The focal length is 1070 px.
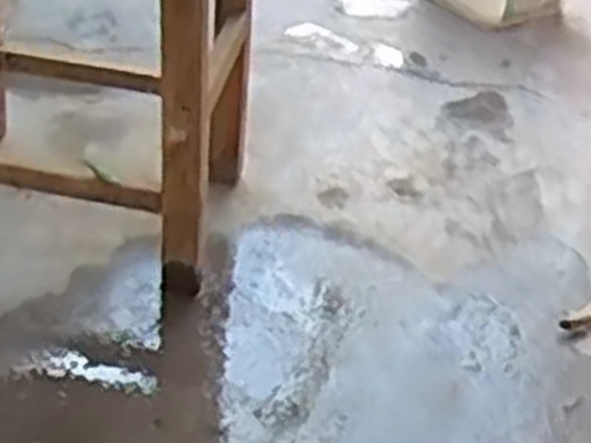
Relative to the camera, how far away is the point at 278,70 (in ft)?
5.136

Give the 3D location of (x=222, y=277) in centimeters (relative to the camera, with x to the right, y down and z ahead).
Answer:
(-7.6, 5.8, 111.6)

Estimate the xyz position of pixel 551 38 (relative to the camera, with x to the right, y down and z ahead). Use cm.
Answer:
(40.4, -29.2, 173.4)

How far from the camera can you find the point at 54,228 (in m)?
1.195

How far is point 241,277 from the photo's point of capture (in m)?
1.120

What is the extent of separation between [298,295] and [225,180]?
0.228 metres

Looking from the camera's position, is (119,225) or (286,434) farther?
(119,225)

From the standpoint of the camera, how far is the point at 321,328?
107.6cm

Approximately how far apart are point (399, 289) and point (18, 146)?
0.546m

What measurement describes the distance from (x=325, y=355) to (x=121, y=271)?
9.29 inches

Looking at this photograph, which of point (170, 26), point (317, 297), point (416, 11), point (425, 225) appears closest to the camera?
point (170, 26)

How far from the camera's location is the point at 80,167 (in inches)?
41.67

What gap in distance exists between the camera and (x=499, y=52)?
5.391ft

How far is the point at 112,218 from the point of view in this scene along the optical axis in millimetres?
1214

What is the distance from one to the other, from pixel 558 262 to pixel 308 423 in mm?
391

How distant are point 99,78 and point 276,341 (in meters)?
0.410

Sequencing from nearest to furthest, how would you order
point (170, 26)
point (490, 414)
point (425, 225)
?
point (170, 26)
point (490, 414)
point (425, 225)

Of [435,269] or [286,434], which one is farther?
[435,269]

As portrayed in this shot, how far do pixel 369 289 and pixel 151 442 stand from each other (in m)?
0.304

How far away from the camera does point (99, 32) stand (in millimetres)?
1660

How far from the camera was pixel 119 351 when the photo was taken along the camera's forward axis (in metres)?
1.058

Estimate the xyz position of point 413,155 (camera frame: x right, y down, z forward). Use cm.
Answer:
(14.9, -8.4, 138.5)
